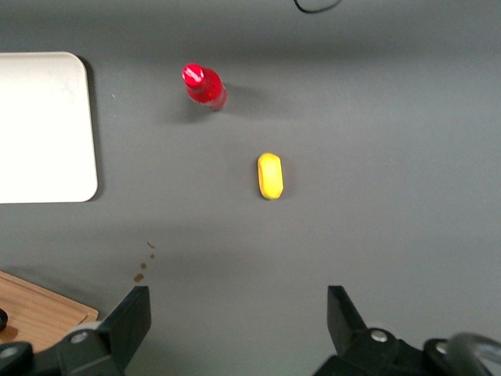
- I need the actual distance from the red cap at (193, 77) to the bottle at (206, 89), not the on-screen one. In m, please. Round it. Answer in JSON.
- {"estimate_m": 0.03}
